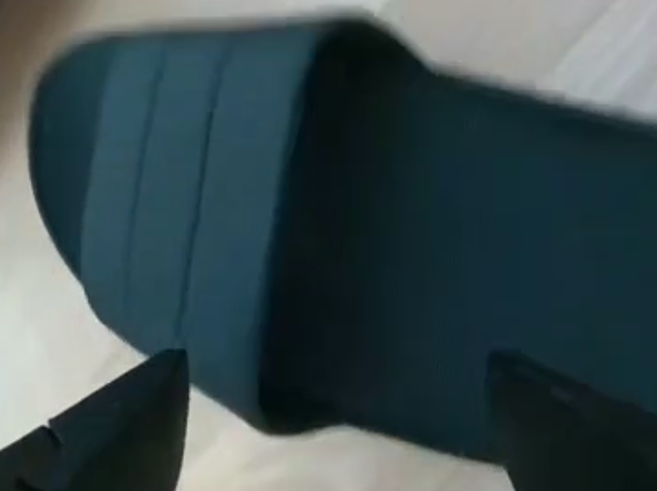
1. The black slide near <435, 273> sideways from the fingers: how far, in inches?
Right 1.0 in.
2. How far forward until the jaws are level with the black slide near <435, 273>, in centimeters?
~4.1 cm.
